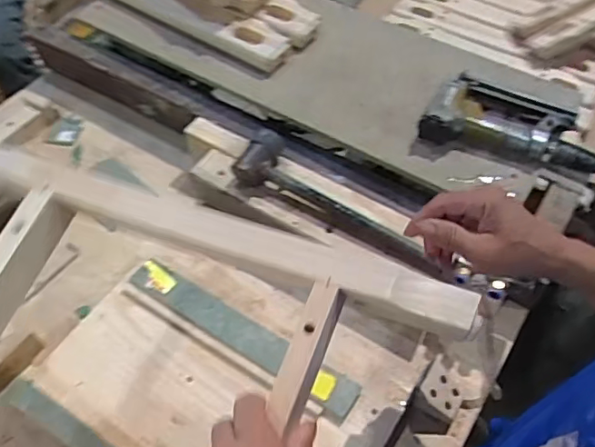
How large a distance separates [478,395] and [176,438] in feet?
1.270

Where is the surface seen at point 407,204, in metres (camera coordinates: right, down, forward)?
(0.154, -0.026, 0.782)

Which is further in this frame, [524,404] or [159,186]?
[524,404]

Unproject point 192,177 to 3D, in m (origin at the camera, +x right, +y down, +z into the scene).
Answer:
(-0.160, -0.069, 0.861)

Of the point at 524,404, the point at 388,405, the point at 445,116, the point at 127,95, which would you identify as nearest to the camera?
the point at 388,405

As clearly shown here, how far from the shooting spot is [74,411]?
2.309ft

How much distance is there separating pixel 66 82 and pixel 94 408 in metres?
0.683

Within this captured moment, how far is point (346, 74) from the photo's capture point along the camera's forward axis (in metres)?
0.915

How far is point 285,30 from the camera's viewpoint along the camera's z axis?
3.012 ft

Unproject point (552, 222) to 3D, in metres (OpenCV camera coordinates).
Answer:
(0.415, -0.002, 0.902)

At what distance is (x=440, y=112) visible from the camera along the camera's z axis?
2.562 feet

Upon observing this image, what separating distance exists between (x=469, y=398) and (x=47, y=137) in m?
0.818

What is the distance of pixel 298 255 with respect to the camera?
437 mm

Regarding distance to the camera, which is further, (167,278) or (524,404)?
(524,404)

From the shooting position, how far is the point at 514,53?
1.195 metres

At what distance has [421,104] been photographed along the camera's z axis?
2.714 ft

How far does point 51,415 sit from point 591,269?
2.005 feet

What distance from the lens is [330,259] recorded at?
430 mm

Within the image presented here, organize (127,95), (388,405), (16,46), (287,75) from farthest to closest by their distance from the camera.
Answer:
(16,46) → (127,95) → (287,75) → (388,405)

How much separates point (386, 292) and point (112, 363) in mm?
478

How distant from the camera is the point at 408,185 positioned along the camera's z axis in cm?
80.0

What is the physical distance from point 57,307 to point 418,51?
2.236ft

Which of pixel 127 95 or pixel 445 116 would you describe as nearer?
pixel 445 116
